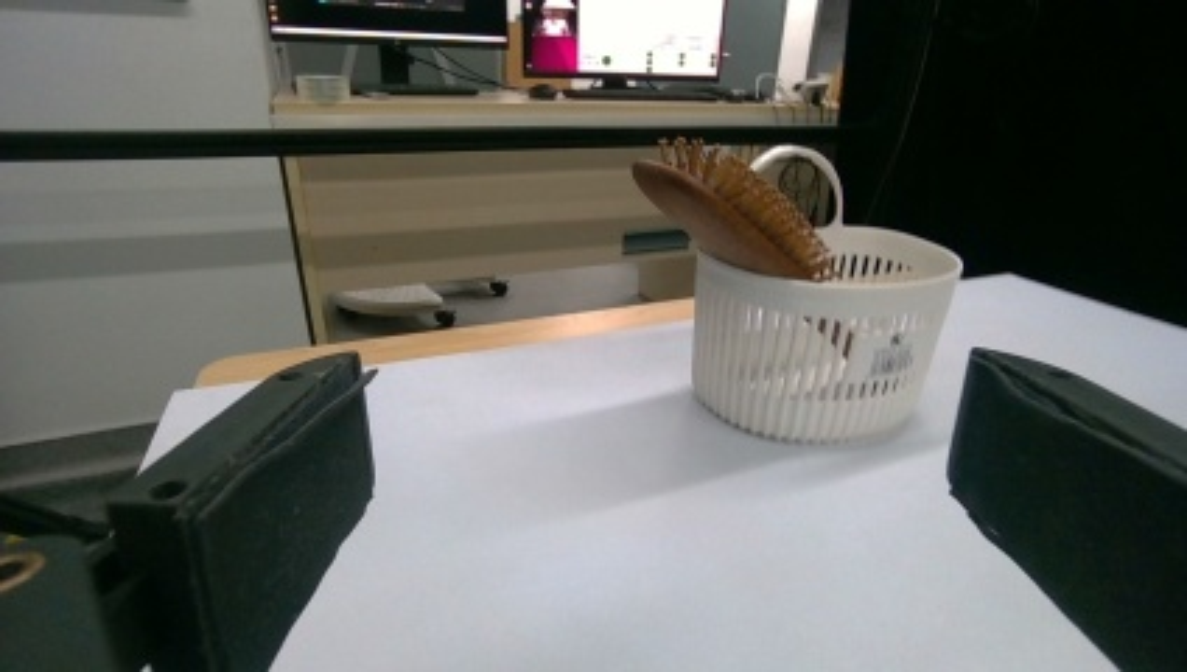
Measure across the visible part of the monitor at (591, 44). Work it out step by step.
Real size ≈ 60.8 cm
Edge pixels: (522, 44), (720, 44)
Size in the image = 720 - 522 = 198 px
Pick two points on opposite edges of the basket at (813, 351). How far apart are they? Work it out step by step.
Real size ≈ 14.3 cm
Edge pixels: (697, 275), (931, 354)
Size in the image = √((931 - 697)² + (354 - 275)²) = 247 px
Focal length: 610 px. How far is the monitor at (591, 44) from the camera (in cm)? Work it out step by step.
Depth = focal length × real size / size in the image = 610 × 60.8 / 198 = 187.3 cm
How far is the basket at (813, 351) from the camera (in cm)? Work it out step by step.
Depth = focal length × real size / size in the image = 610 × 14.3 / 247 = 35.3 cm
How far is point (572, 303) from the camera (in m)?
2.25
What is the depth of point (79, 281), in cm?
119.2
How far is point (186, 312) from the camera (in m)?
1.28
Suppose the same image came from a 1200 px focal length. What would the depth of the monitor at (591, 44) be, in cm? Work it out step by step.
Depth = focal length × real size / size in the image = 1200 × 60.8 / 198 = 368.5 cm
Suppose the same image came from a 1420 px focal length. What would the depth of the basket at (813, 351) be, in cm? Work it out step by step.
Depth = focal length × real size / size in the image = 1420 × 14.3 / 247 = 82.2 cm
